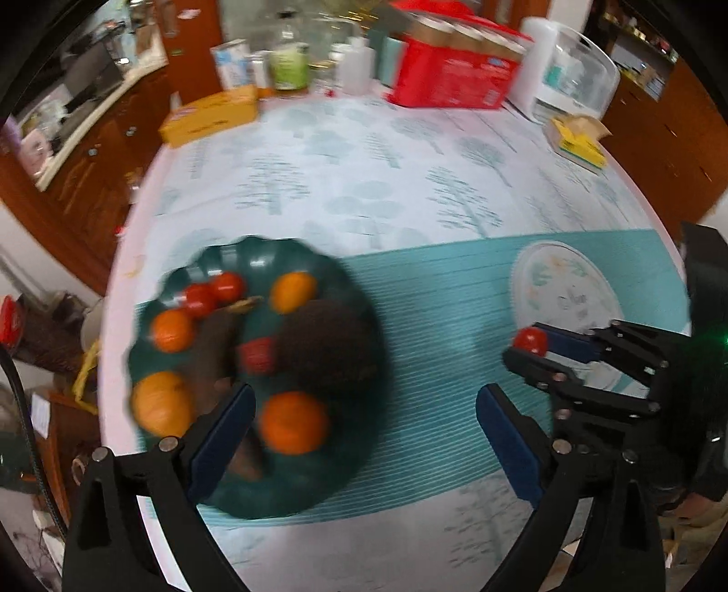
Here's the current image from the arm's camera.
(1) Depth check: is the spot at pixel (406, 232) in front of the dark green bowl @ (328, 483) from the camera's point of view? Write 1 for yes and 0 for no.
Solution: 0
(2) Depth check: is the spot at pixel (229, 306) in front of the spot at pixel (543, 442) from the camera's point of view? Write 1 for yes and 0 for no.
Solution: 0
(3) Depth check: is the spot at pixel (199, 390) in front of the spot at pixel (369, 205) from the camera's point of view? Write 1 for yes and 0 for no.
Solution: 1
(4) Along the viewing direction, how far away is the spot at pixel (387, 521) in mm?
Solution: 175
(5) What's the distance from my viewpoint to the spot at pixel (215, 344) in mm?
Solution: 193
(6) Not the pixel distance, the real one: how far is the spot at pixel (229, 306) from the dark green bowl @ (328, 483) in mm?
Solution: 166
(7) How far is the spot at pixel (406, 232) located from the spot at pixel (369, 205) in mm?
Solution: 54
